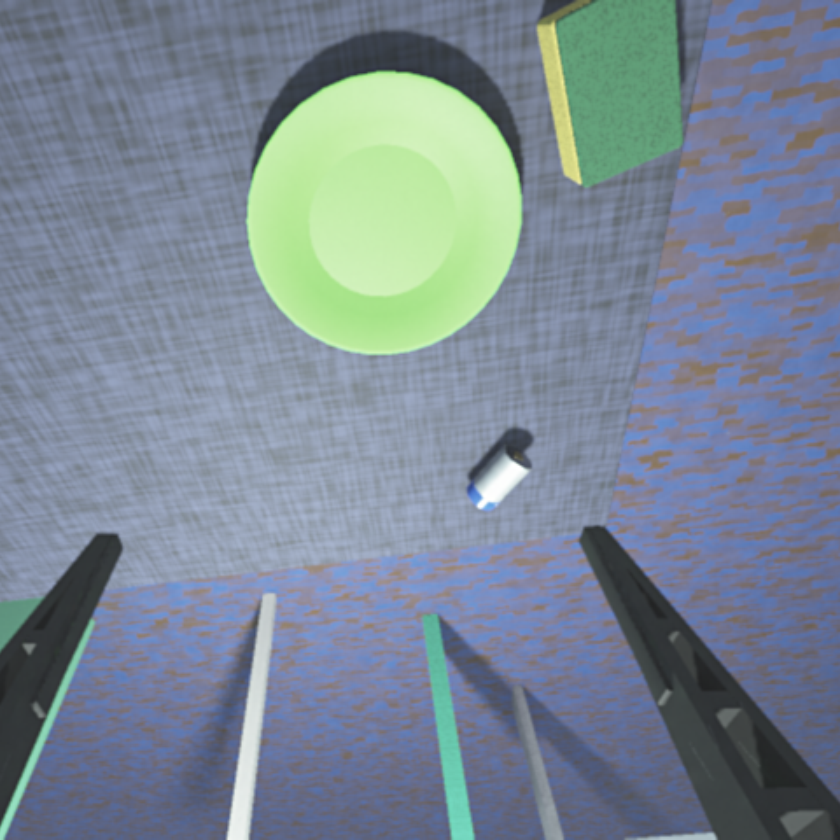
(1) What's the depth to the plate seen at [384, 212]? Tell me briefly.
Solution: 0.364 meters or so.
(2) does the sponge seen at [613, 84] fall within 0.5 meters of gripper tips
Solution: Yes.
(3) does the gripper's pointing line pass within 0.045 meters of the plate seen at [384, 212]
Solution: Yes.
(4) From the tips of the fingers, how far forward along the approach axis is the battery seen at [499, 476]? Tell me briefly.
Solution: That'd be 0.283 meters.
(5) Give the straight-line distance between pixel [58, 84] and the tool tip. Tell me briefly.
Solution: 0.358 meters away.
